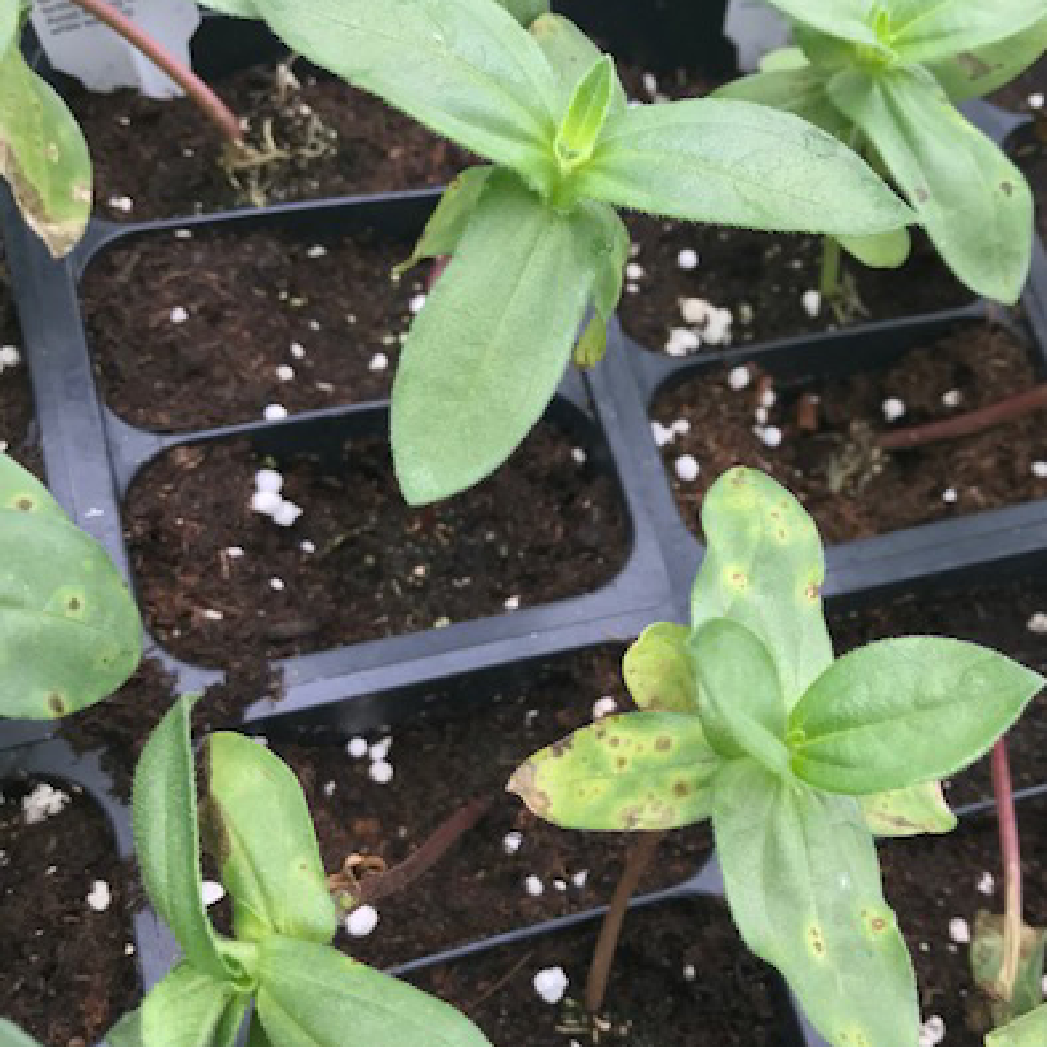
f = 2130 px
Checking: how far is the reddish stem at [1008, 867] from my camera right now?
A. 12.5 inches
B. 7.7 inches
A
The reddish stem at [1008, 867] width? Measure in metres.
0.003 metres
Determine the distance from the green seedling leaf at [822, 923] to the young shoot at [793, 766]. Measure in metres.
0.019 metres
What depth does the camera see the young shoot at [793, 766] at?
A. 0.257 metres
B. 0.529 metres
A
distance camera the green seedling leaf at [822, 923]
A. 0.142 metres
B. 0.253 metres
B
